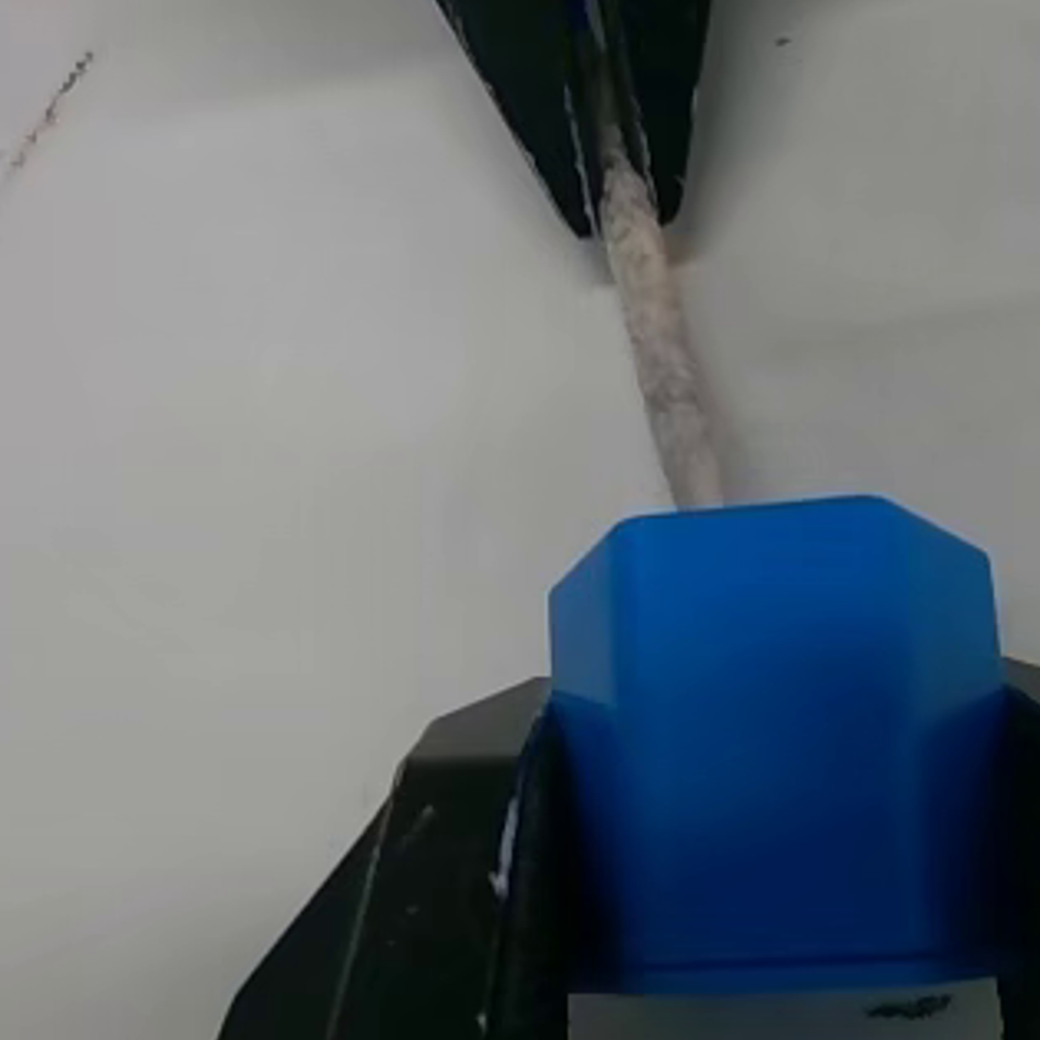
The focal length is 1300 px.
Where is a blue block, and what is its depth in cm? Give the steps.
Pixel: (780, 671)
Opposite edges: (770, 505), (784, 986)
Size in pixels = sqrt((784 - 770)^2 + (986 - 505)^2) = 481 px
Physical size: about 2.8 cm
Depth = focal length * physical size / size in pixels = 1300 * 2.8 / 481 = 7.6 cm
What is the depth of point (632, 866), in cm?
7.6
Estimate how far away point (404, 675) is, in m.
0.108
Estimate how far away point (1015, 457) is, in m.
0.109
